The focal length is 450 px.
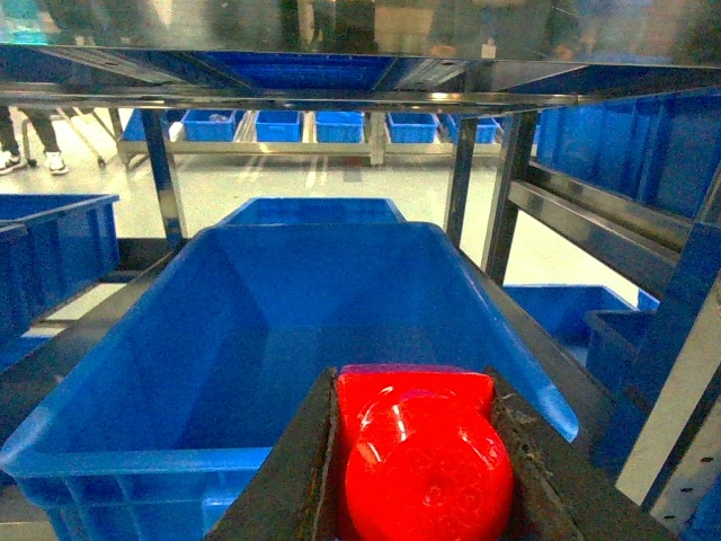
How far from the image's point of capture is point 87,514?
249mm

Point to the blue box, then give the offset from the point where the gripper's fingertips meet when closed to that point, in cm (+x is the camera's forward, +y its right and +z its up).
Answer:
[283,327], offset (59.6, -13.7, -4.8)

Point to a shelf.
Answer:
[339, 91]

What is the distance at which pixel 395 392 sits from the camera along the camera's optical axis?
0.082 metres

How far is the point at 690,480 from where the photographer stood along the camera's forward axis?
47.4cm

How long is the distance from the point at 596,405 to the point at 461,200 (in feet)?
2.121

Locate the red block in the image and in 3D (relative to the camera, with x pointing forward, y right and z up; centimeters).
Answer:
(427, 462), at (6.9, 0.9, -2.8)

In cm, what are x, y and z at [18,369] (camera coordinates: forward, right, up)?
(55.4, -42.6, -10.7)

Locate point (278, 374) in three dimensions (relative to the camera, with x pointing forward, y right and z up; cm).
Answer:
(59.3, -11.5, -12.2)

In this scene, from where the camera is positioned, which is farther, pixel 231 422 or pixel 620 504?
pixel 231 422

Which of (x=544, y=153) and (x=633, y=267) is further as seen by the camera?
(x=544, y=153)

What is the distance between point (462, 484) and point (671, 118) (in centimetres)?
71.2

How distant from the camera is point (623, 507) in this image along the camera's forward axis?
0.062m

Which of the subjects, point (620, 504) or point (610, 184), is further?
point (610, 184)

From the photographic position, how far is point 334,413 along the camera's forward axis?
0.078 meters

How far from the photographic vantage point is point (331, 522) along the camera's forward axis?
7.7 centimetres

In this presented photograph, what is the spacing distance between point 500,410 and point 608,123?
86.4cm

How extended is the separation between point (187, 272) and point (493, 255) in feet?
2.502

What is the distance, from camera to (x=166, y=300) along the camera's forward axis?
44.8 cm

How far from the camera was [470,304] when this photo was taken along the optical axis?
0.448 meters
